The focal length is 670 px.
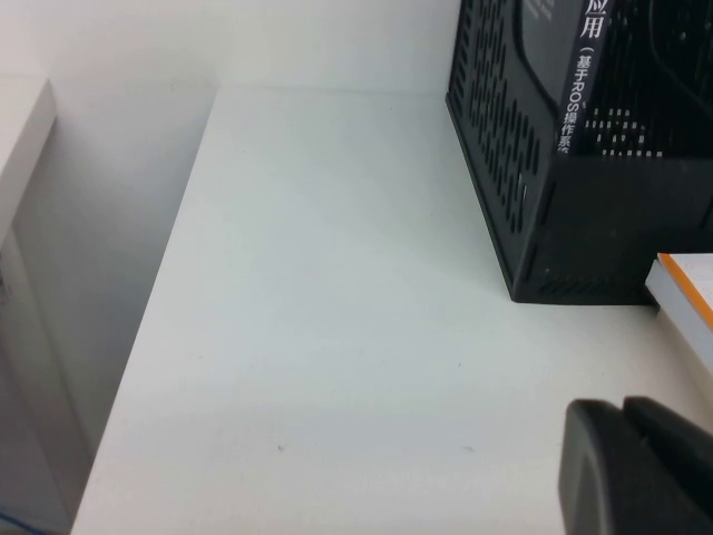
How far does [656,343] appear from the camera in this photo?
1.211 feet

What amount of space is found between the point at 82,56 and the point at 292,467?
0.415 meters

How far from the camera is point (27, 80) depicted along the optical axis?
21.63 inches

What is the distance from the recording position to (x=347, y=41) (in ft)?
1.812

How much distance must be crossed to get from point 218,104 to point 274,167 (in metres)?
0.101

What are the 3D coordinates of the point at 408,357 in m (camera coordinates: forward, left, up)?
(0.338, -0.028, -0.037)

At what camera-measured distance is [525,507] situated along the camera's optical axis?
0.279 m

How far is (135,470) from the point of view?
0.271 metres

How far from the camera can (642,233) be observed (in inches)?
14.07

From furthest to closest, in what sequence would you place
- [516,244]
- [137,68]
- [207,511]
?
[137,68]
[516,244]
[207,511]

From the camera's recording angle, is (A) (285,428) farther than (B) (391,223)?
No

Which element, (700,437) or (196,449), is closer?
(700,437)

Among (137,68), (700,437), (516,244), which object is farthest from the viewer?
(137,68)

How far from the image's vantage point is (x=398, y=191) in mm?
463

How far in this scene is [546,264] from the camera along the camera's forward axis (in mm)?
367

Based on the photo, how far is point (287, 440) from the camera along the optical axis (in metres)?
0.290

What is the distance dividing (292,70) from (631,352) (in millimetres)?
355

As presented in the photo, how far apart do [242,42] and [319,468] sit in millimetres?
387

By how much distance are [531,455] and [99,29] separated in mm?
454

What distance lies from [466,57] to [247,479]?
368mm

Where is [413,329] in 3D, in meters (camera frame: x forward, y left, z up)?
(0.354, -0.032, -0.025)

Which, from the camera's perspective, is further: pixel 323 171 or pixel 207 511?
pixel 323 171

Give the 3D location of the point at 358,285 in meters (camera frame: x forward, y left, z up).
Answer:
(0.377, -0.003, -0.002)
